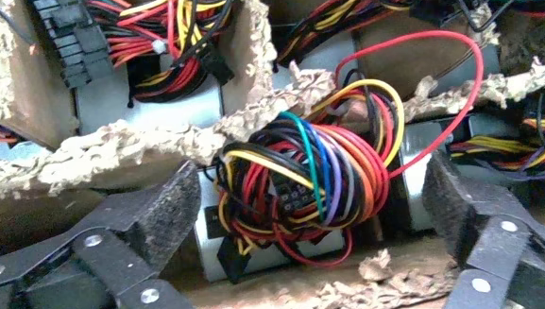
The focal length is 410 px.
Prompt: So which is further, the spot at [80, 178] or the spot at [206, 89]?
(A) the spot at [80, 178]
(B) the spot at [206, 89]
Response: (B) the spot at [206, 89]

Prompt: Which is closer to where the photo was taken from, the spot at [357, 192] or the spot at [35, 268]?
(A) the spot at [35, 268]
(B) the spot at [357, 192]
Response: (A) the spot at [35, 268]

Prompt: the depth at the spot at [450, 174]?
(A) 92 mm
(B) 199 mm
(C) 135 mm
(D) 291 mm
Response: (C) 135 mm

Prompt: Tell me: the spot at [25, 285] or the spot at [417, 220], which is nearer the camera?
(A) the spot at [25, 285]
(B) the spot at [417, 220]
Response: (A) the spot at [25, 285]

Prompt: How far would I have to move to get from the spot at [357, 192] to the spot at [450, 174] in a straight line?
(A) 17 mm
(B) 31 mm
(C) 9 mm
(D) 58 mm
Response: (B) 31 mm

Prompt: Roughly how far is the spot at [25, 285] from the spot at [417, 220] in the actual scene?
(A) 330 mm
(B) 206 mm
(C) 129 mm
Response: (B) 206 mm

